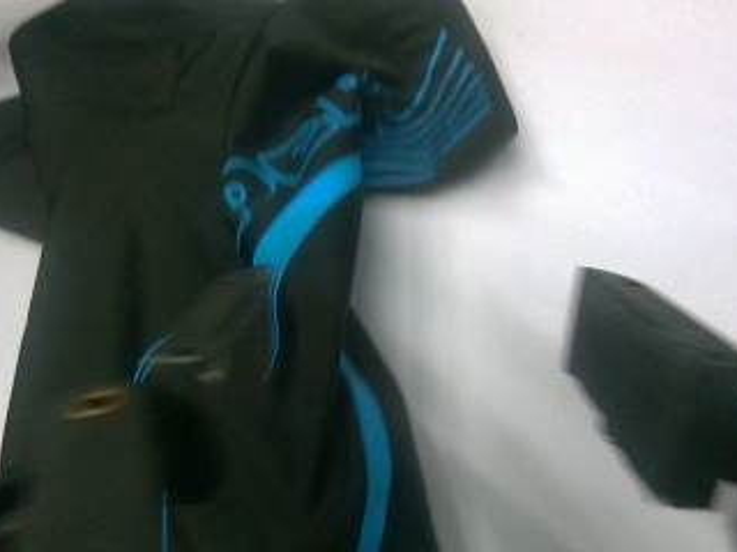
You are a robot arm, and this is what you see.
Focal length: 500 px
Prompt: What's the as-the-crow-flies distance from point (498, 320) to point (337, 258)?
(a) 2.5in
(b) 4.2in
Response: a

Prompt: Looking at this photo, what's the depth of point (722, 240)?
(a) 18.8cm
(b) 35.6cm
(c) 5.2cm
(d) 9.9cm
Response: a

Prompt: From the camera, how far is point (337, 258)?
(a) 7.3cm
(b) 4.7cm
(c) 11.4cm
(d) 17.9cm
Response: d

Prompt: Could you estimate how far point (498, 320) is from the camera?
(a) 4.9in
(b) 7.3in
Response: b

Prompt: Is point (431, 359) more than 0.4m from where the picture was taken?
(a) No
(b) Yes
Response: a

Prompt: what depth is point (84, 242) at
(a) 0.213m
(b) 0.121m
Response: a

